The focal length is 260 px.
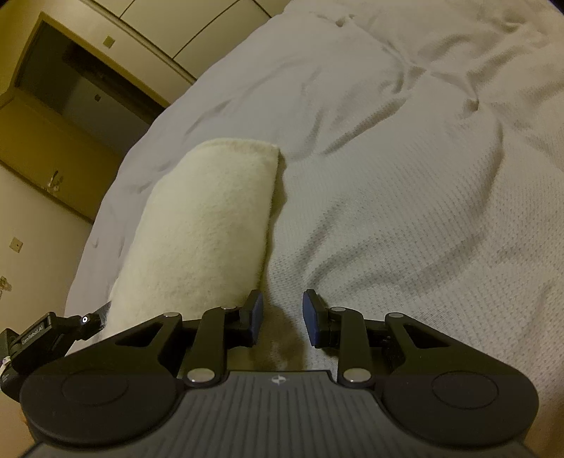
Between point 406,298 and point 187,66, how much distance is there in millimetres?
1941

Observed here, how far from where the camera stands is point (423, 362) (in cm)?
5.8

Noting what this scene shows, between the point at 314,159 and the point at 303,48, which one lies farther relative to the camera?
the point at 303,48

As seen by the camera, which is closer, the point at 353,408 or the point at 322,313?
the point at 353,408

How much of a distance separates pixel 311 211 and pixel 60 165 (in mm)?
1940

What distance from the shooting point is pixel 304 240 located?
0.192m

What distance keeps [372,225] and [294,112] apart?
0.202m

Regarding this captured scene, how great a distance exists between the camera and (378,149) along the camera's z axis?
0.192 m

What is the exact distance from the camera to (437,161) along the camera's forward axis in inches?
6.03

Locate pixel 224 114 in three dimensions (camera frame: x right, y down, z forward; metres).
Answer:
(-0.110, -0.245, 0.447)

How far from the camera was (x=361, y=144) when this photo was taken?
206mm

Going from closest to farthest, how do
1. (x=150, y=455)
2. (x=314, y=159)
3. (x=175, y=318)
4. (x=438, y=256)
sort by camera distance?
(x=150, y=455) → (x=175, y=318) → (x=438, y=256) → (x=314, y=159)

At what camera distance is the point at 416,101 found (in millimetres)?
184

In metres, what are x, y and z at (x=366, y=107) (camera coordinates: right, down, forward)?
(0.080, -0.130, 0.219)

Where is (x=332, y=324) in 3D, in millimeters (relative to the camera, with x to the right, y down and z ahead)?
(20, 32, 102)

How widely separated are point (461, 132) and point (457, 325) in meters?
0.134

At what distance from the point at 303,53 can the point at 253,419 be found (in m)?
0.484

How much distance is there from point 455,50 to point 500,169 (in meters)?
0.165

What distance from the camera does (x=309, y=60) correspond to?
33.8cm

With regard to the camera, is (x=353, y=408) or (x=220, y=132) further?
(x=220, y=132)

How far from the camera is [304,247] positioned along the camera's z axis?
0.189m

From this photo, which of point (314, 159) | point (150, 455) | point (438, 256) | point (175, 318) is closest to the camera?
point (150, 455)

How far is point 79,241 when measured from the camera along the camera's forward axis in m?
1.292
